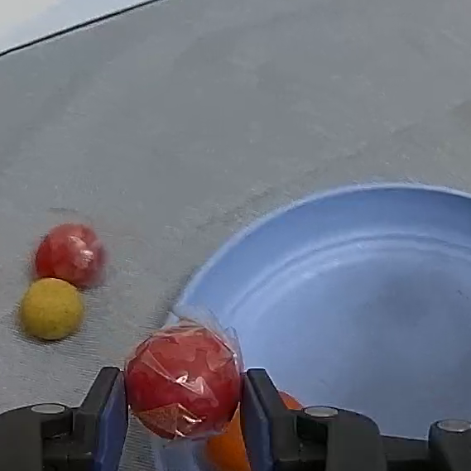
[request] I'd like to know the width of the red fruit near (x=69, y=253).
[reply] about 3.0 centimeters
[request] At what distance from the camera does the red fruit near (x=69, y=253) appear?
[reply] about 26.5 centimeters
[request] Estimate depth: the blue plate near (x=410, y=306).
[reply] about 24.8 centimeters
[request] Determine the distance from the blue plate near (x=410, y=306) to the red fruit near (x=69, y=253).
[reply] about 14.8 centimeters
